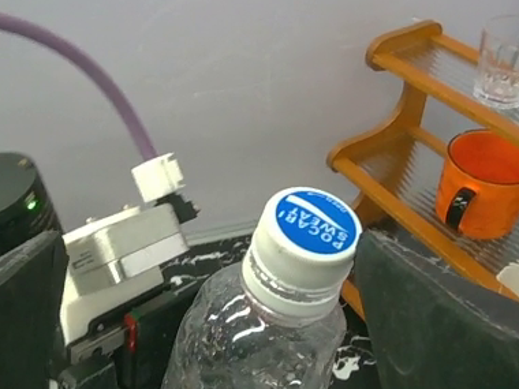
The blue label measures 2.3cm across.
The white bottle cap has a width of 2.9cm.
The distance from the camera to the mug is 51.0cm.
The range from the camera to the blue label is 15.3cm.
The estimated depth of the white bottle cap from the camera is 14.5cm.
